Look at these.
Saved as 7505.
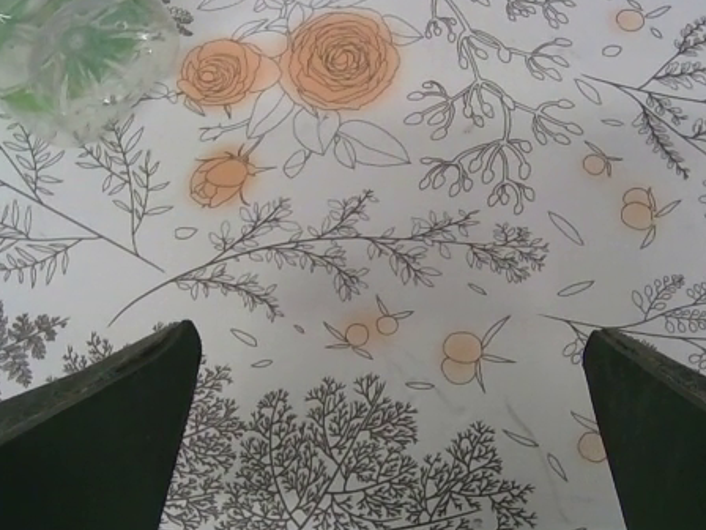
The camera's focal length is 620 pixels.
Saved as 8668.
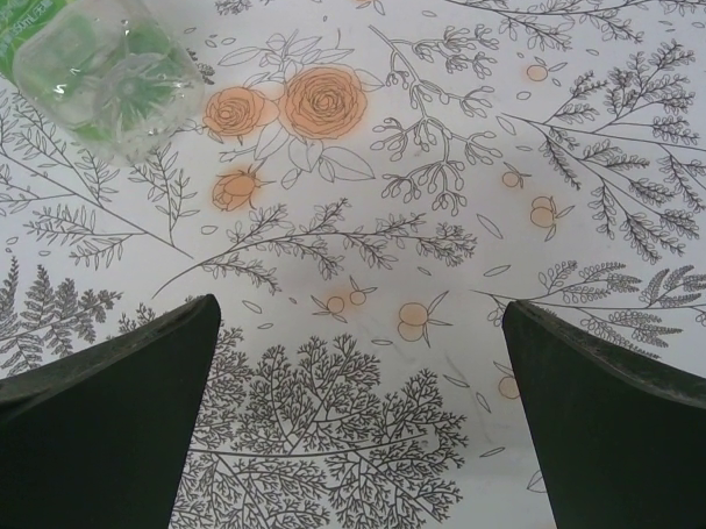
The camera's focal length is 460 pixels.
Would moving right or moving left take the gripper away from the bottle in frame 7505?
Right.

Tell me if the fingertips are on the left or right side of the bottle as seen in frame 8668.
Right.

